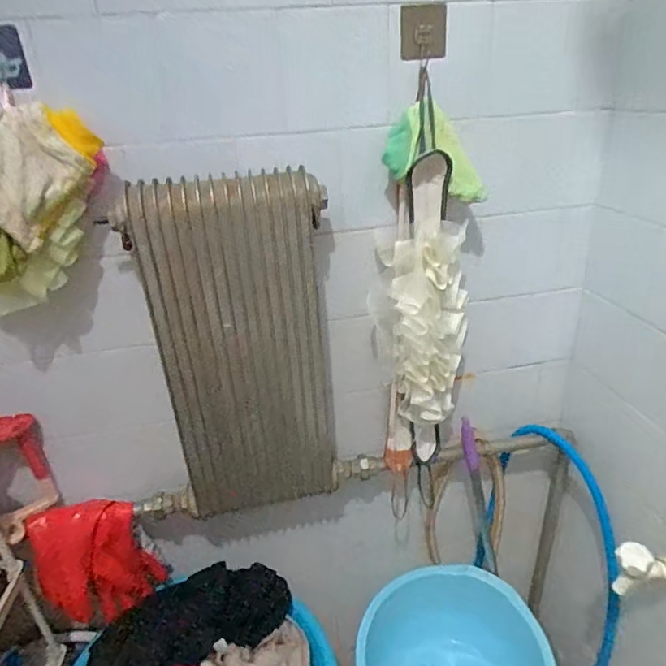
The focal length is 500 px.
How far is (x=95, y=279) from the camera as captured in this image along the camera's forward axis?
2.425ft

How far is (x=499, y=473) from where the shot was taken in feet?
3.432

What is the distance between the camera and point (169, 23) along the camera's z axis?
65.5cm

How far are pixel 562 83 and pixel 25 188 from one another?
2.438 feet

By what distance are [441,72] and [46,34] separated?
52.3 centimetres

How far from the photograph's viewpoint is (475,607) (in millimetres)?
1005

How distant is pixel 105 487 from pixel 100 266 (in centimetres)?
50.5

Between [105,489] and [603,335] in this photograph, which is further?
[105,489]

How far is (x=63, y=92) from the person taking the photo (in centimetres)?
64.3

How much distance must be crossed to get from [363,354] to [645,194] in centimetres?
53.4

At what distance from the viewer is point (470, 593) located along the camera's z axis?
1010 millimetres

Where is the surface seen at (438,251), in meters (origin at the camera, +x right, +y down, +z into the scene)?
(0.156, -0.121, 0.744)

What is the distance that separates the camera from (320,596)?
3.608 feet

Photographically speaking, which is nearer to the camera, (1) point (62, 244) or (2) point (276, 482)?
(1) point (62, 244)

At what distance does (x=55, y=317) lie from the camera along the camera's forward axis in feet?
2.350

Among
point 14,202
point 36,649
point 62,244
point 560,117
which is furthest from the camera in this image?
point 36,649

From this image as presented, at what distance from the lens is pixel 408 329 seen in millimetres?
764

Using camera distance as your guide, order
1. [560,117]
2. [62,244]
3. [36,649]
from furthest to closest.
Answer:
[36,649] → [560,117] → [62,244]

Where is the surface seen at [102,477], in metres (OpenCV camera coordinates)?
(-0.459, 0.289, 0.998)

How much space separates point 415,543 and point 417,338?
1.925 ft

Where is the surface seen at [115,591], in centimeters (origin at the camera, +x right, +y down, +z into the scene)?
(-37.8, 45.1, 87.3)

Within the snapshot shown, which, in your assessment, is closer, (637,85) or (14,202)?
(14,202)

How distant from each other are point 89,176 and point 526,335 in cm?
76.2
